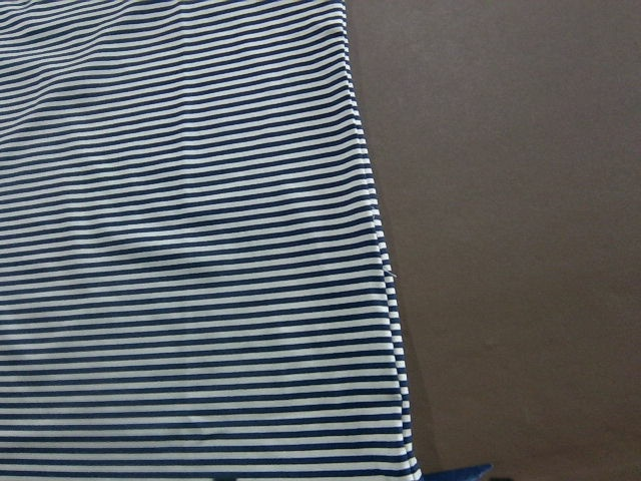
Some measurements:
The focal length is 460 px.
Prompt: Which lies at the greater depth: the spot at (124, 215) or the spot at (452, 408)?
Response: the spot at (124, 215)

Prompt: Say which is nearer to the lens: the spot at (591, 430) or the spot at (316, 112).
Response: the spot at (591, 430)

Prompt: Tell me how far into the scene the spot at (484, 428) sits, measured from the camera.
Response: approximately 0.22 m

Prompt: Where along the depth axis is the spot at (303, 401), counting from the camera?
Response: approximately 0.24 m

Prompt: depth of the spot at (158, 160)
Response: approximately 0.29 m

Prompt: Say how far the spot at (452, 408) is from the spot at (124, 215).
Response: approximately 0.22 m

